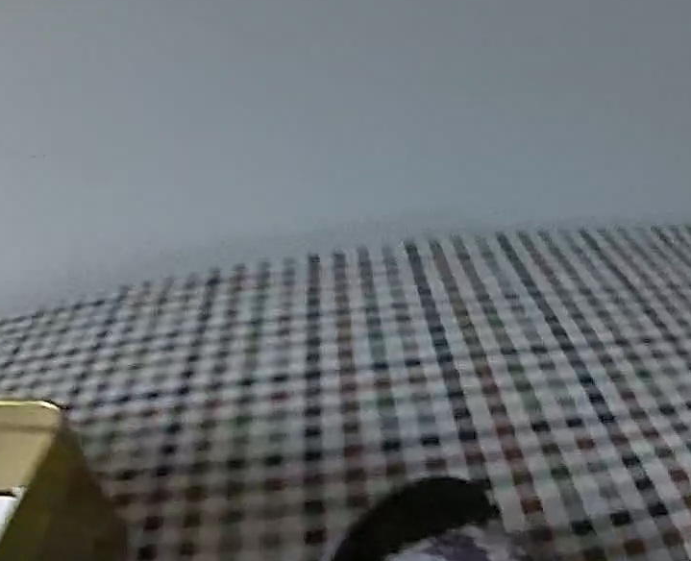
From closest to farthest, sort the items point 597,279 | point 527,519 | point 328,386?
point 527,519
point 328,386
point 597,279

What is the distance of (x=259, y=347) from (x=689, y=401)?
18.1cm

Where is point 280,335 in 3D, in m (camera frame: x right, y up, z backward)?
(-0.029, -0.024, -0.260)

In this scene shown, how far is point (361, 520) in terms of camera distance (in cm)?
12.3

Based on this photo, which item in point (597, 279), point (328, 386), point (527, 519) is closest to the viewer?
point (527, 519)

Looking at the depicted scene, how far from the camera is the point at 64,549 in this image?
0.128 metres

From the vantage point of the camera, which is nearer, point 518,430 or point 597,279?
point 518,430

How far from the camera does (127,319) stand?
0.949ft

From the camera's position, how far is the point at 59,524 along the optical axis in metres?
0.129

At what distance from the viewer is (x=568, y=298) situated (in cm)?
27.3

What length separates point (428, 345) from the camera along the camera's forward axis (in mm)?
245

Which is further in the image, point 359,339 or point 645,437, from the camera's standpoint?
point 359,339

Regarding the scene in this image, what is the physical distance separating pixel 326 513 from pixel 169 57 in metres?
0.235

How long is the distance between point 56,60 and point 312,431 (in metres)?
0.235

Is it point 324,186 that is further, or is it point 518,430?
point 324,186

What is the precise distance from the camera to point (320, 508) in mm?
171

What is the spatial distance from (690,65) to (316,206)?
9.45 inches

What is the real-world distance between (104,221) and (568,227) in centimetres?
27.1

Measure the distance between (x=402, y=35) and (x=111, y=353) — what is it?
0.685 ft

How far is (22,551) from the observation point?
11.1cm

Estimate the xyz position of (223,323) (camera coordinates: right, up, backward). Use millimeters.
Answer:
(-58, -19, -275)

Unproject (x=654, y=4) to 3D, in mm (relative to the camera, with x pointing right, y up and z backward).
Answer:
(166, 170, -278)

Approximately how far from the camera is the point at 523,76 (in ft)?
0.970
